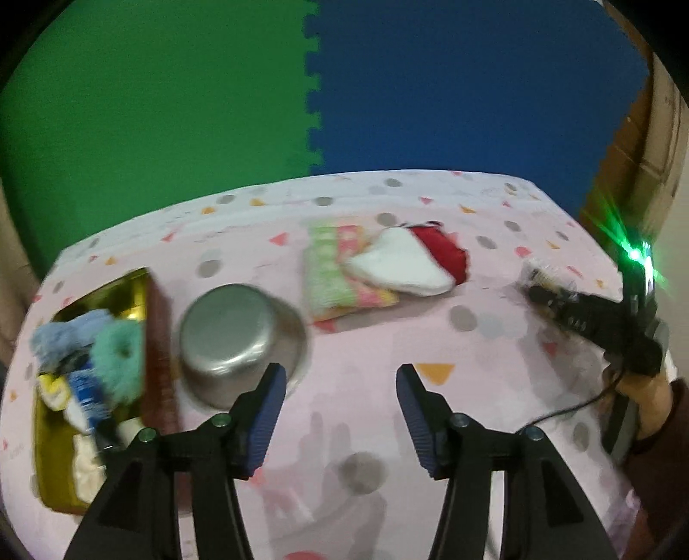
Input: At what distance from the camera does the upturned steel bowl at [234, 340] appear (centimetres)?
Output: 18.5 centimetres
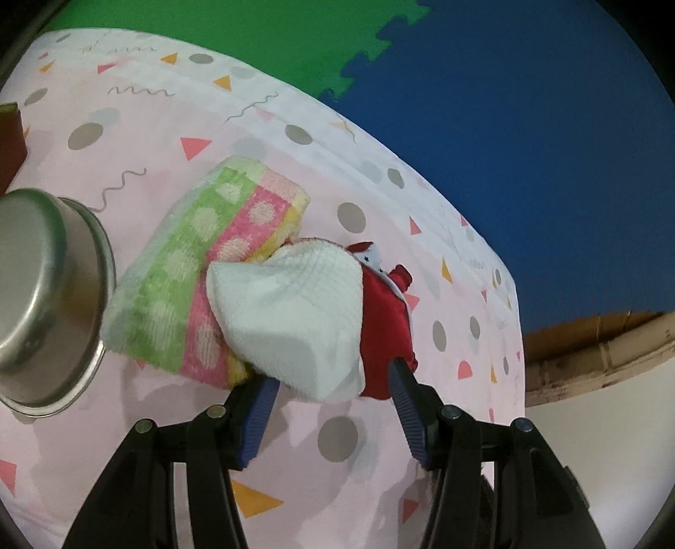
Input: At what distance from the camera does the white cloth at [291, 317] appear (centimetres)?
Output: 10.2 centimetres
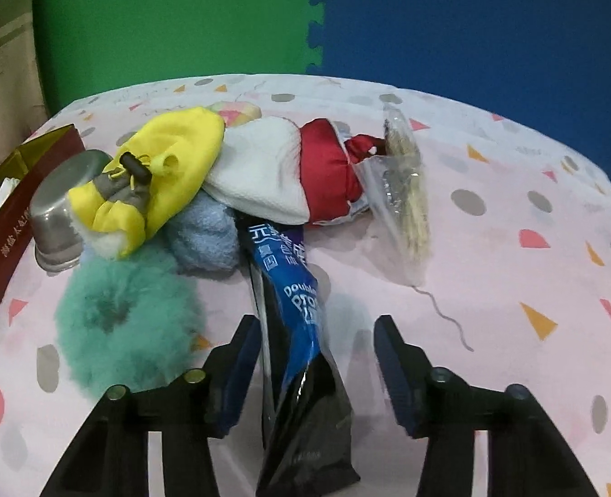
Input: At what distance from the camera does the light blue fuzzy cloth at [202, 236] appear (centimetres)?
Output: 13.7 centimetres
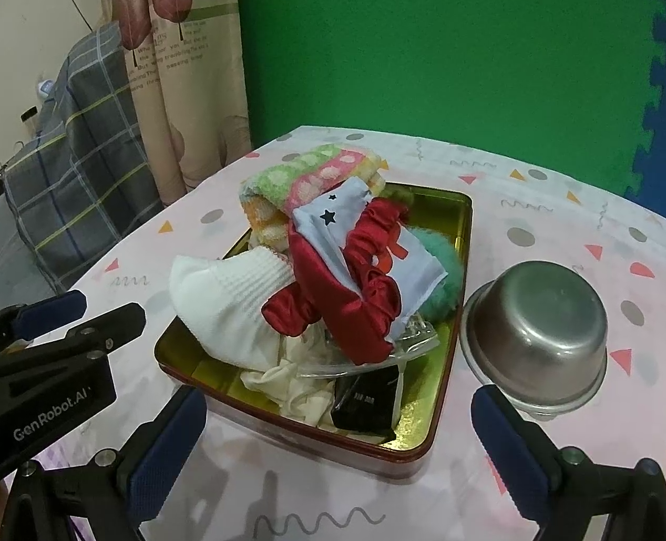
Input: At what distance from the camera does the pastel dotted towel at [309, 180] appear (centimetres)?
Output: 21.3 centimetres
